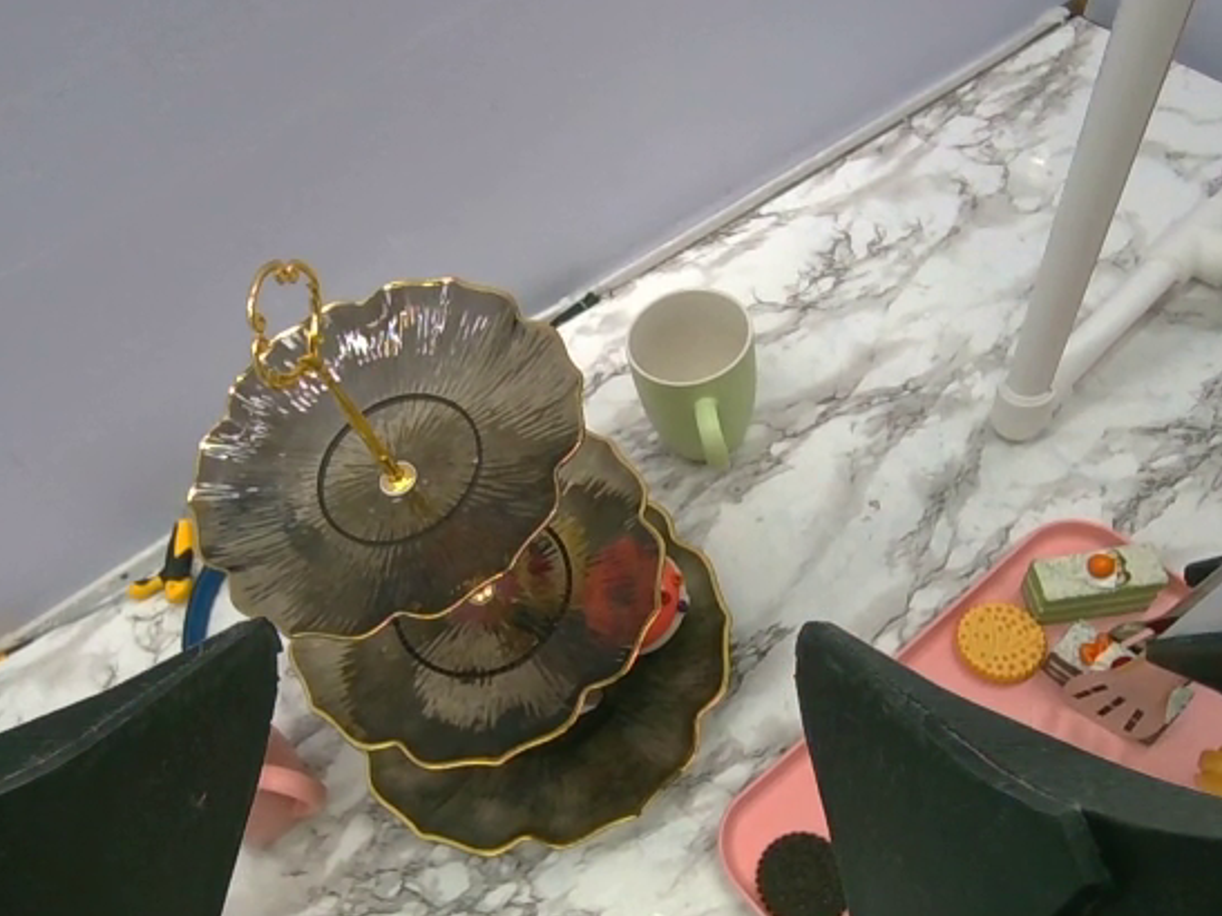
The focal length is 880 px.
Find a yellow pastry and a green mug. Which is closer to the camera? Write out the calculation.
Yellow pastry: at (1001, 642), depth ≈ 50.0 cm
Green mug: at (693, 340), depth ≈ 59.1 cm
Compare the depths: 50.0 < 59.1
Closer: yellow pastry
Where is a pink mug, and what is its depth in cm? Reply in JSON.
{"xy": [291, 796], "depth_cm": 47.9}
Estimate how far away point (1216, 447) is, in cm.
54.1
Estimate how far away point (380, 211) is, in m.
0.618
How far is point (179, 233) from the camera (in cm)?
56.1
